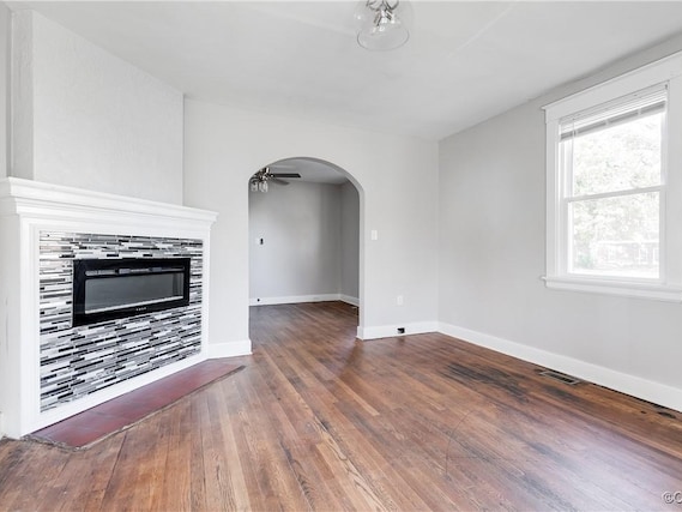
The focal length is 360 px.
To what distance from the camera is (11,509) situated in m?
1.50

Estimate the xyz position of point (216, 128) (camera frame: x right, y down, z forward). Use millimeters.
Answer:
(-1223, -1253, 3547)

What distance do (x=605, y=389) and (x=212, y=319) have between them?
11.3 ft

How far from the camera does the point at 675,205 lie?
7.52 feet

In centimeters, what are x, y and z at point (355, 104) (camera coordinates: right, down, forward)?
(15, -148, 348)

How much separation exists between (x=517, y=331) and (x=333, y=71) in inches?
117

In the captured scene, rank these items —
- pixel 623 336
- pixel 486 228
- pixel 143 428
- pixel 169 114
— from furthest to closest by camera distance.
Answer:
pixel 486 228 → pixel 169 114 → pixel 623 336 → pixel 143 428

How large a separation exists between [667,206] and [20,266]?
4.05m

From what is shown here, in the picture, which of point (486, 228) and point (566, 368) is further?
point (486, 228)

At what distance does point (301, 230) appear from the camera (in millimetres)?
7575

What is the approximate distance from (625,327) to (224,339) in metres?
3.46

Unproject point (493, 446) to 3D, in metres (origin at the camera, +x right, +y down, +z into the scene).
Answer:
(0.83, 1.03, 1.90)

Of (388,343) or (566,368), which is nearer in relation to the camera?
(566,368)

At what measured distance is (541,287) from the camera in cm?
329

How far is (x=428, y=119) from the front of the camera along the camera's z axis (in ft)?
12.7

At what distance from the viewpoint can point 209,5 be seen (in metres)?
2.09

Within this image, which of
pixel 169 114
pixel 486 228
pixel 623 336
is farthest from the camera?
pixel 486 228

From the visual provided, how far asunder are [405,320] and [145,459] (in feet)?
10.6

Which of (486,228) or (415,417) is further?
(486,228)

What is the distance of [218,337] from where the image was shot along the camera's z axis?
11.7ft

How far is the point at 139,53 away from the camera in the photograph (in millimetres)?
2639

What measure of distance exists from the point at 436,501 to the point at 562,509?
51cm

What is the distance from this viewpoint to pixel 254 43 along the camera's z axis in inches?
97.0
